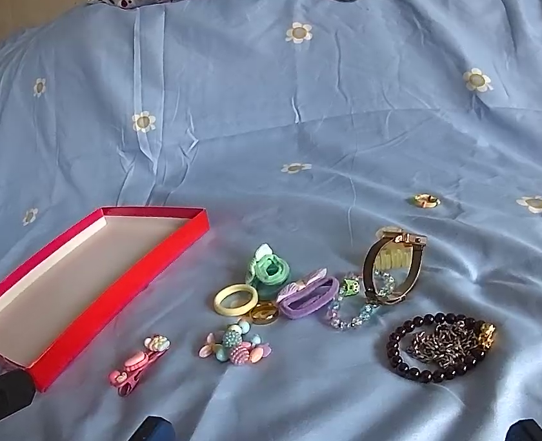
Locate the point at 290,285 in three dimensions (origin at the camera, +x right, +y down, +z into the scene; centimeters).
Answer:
(1.5, 5.0, 30.3)

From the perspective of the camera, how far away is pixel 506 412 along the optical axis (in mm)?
162

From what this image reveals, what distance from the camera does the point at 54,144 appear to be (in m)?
0.769

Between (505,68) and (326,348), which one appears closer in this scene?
(326,348)

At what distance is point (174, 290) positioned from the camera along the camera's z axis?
1.220 ft

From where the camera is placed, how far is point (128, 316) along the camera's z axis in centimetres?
34.4

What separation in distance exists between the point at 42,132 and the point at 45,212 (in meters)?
0.191

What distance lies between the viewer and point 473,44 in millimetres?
578

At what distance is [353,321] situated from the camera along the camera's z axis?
0.268m

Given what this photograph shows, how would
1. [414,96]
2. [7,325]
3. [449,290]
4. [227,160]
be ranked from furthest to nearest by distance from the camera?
[227,160] > [414,96] > [7,325] > [449,290]

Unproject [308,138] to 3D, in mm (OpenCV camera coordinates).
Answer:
(57, -134, 633)

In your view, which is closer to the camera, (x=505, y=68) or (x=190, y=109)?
(x=505, y=68)

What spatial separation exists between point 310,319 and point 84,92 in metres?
0.709

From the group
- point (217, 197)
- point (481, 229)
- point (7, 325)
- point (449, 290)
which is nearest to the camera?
point (449, 290)

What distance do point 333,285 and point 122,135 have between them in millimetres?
580

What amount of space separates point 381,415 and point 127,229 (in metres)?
0.456

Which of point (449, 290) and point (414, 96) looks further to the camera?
point (414, 96)

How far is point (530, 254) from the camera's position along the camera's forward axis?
28.1cm

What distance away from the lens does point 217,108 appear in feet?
2.315

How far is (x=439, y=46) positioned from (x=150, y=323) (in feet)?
1.995

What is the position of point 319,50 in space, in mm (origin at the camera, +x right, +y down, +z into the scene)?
(75, -311, 669)

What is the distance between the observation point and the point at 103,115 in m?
0.729

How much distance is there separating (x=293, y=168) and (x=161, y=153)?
0.268m
